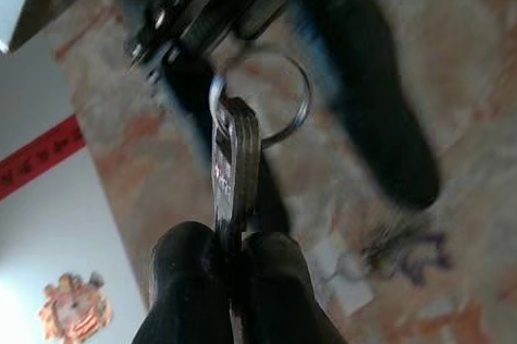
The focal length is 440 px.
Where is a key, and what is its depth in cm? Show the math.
Pixel: (234, 152)
Edges: (236, 98), (236, 253)
Apparent size = 253 - 98 = 155 px
Real size: about 3.1 cm
Depth = focal length * real size / apparent size = 440 * 3.1 / 155 = 8.8 cm
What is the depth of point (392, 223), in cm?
47.9
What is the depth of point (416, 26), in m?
0.505
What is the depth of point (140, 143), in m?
0.646
